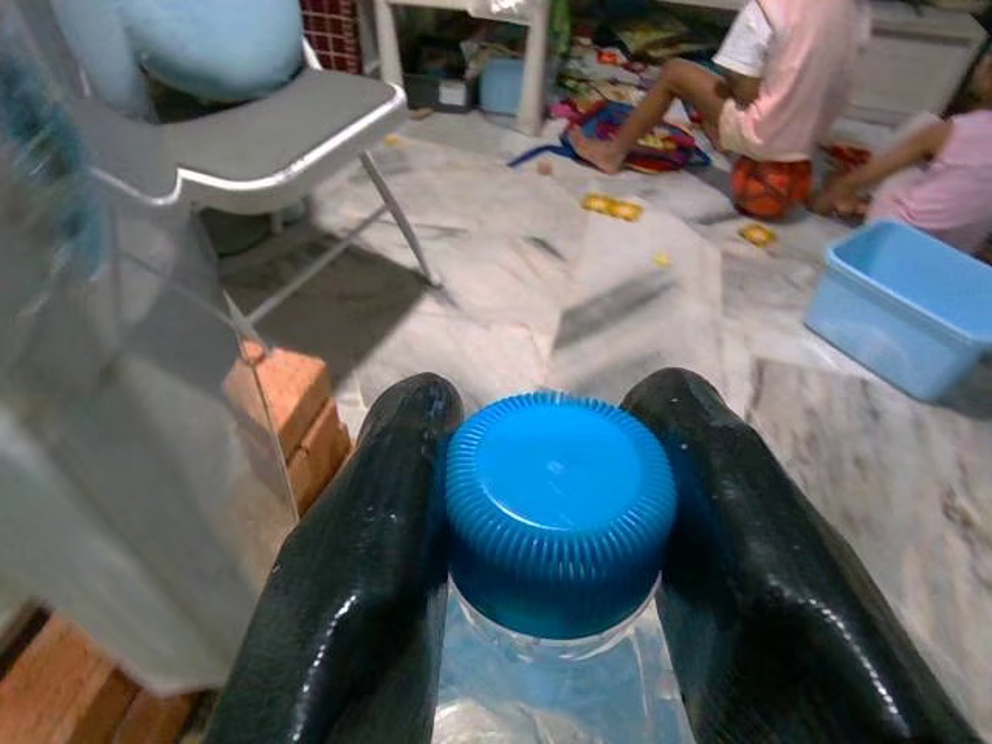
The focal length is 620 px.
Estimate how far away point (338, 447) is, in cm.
93.8
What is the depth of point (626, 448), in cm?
7.6
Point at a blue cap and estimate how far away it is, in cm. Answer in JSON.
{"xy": [560, 481], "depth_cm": 7.2}
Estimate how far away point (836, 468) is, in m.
1.005
